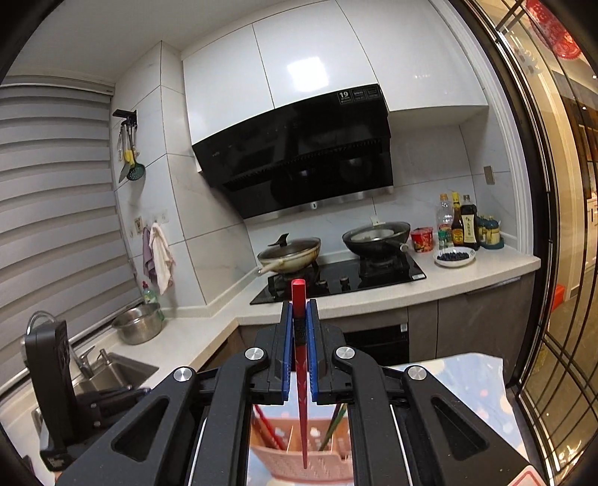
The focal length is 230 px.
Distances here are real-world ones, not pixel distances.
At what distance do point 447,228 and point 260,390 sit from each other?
4.170 ft

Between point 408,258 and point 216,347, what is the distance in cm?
92.3

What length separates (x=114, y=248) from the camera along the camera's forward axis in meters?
0.929

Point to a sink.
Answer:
(108, 369)

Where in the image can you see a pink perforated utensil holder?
(328, 448)

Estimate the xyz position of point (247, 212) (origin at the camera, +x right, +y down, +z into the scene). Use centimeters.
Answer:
(-31.3, -23.0, 133.9)

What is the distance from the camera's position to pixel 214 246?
1.098 m

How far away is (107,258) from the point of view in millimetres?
877

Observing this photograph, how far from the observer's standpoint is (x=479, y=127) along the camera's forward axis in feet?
2.585

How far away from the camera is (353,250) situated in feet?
3.374

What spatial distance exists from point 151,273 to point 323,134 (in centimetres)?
100.0

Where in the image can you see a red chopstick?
(301, 374)

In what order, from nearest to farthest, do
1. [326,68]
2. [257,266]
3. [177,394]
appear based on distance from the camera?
1. [177,394]
2. [326,68]
3. [257,266]

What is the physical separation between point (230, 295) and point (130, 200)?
736mm

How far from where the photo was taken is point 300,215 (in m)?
1.356

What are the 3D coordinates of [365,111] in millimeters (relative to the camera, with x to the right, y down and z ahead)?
(262, -564, 787)

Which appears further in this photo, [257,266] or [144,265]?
[257,266]

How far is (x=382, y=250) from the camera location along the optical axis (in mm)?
944

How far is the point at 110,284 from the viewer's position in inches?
34.10

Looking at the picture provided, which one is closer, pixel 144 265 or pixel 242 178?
pixel 144 265
